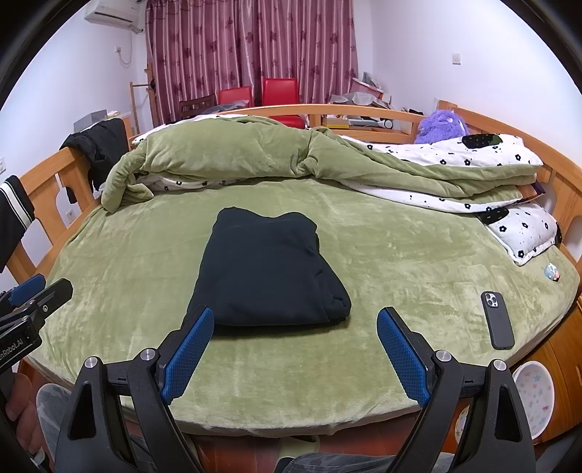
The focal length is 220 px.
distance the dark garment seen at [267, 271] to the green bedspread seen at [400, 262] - 30.1 centimeters.
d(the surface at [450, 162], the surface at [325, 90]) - 205.1 centimeters.
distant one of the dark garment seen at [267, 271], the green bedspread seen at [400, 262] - The green bedspread.
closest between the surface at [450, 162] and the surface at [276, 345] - The surface at [276, 345].
